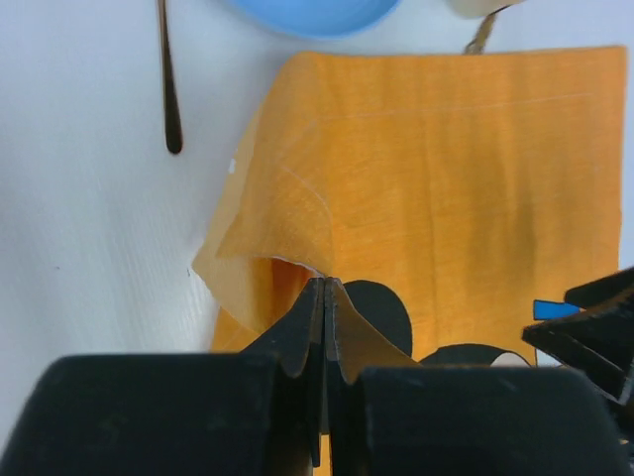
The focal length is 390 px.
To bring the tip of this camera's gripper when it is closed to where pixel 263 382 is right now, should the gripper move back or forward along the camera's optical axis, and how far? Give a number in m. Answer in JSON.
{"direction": "back", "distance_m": 0.113}

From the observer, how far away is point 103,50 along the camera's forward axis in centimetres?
25.5

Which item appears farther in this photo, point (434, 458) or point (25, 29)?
point (25, 29)

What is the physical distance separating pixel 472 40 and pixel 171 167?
293 mm

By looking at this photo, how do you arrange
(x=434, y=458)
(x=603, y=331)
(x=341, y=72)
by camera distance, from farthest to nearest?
1. (x=341, y=72)
2. (x=603, y=331)
3. (x=434, y=458)

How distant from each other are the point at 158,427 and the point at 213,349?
298 millimetres

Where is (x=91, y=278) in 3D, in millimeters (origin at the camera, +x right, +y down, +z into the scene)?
(-163, 28, 271)

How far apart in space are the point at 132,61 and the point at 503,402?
0.303 metres

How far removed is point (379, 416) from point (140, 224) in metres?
0.282

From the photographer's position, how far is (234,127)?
29.2 cm

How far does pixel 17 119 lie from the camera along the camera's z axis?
0.798 ft

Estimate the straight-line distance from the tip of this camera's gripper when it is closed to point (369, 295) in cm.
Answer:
21.5

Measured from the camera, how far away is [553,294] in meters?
0.448

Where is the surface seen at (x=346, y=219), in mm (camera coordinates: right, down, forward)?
(21, -16, 337)

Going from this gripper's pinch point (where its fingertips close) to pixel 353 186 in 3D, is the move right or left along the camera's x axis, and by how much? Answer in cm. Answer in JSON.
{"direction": "right", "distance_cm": 2.6}

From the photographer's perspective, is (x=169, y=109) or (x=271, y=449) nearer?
(x=271, y=449)

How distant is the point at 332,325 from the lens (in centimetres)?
9.7

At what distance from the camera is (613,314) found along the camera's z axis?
0.862 feet

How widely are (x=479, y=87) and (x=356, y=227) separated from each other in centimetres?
18.3

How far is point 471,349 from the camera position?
41.4 cm

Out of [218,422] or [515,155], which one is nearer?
[218,422]

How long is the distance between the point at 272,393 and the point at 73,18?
30.3cm

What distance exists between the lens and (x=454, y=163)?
369mm

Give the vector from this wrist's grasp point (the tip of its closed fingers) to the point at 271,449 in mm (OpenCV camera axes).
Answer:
(-6, 3, -108)

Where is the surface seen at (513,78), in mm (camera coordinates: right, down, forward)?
(190, -159, 381)

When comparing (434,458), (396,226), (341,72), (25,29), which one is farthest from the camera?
(396,226)

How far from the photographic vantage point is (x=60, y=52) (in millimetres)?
247
